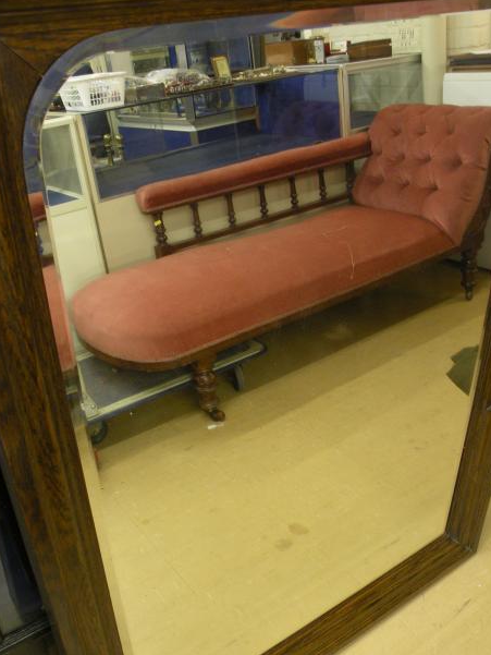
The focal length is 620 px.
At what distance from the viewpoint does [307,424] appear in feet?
4.10

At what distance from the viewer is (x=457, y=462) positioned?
124 cm

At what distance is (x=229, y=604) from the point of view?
46.6 inches

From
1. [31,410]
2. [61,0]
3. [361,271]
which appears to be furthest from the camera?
[361,271]

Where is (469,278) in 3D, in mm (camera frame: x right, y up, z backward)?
(416, 90, -1143)

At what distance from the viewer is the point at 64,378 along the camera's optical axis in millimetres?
683

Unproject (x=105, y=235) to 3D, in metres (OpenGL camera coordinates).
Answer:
(-0.19, 0.12, -0.82)

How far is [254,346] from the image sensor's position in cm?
108

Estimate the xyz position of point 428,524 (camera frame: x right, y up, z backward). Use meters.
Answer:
(0.40, -0.43, -1.33)

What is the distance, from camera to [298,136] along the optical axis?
96cm

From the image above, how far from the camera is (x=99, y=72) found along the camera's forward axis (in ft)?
2.18

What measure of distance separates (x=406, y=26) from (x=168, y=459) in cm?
76

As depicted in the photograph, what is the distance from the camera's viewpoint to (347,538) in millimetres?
1310

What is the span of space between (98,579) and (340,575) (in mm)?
624

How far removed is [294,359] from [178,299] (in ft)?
0.96

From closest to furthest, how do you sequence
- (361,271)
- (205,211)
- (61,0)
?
1. (61,0)
2. (205,211)
3. (361,271)

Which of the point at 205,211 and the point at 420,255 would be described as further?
the point at 420,255

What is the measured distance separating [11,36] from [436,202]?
828 mm

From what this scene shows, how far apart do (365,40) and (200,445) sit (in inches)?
27.6

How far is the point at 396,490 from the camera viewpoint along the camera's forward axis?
54.2 inches

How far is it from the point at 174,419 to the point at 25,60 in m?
0.62

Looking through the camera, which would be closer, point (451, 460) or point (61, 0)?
point (61, 0)
